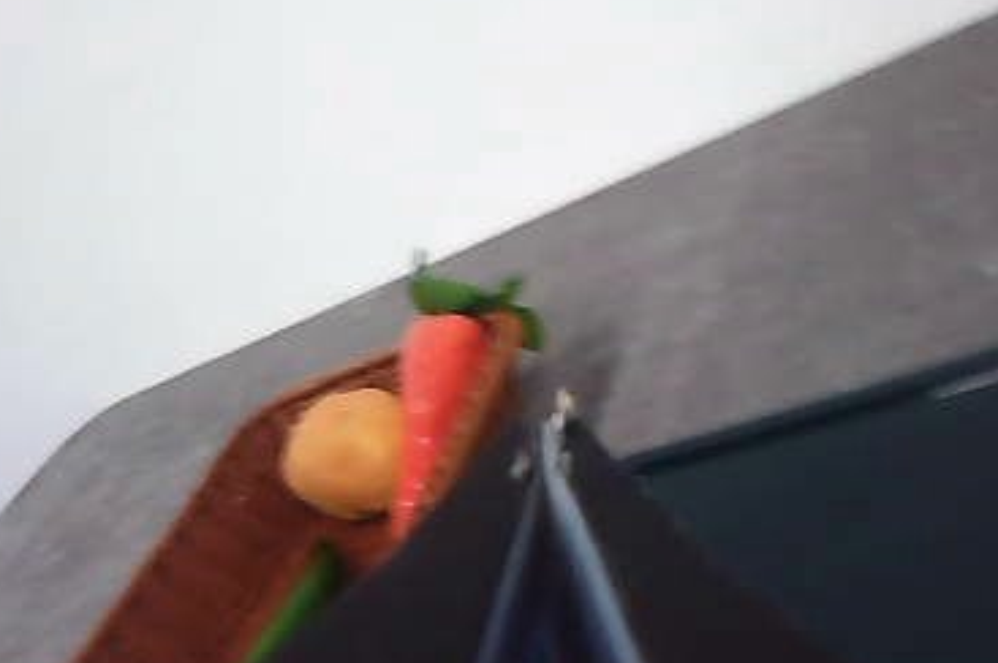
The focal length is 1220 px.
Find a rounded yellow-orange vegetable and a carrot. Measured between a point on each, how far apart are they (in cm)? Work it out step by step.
Rounded yellow-orange vegetable: pixel (343, 446), depth ≈ 59.2 cm
Carrot: pixel (447, 338), depth ≈ 58.3 cm
Gap across the image ≈ 7.3 cm
Depth gap = 59.2 - 58.3 = 0.9 cm
Distance = √(gap across the image² + depth gap²) = √(7.3² + 0.9²) = 7.4 cm
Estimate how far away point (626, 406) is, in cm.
59.2
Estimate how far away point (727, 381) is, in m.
0.56
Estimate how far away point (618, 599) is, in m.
0.09
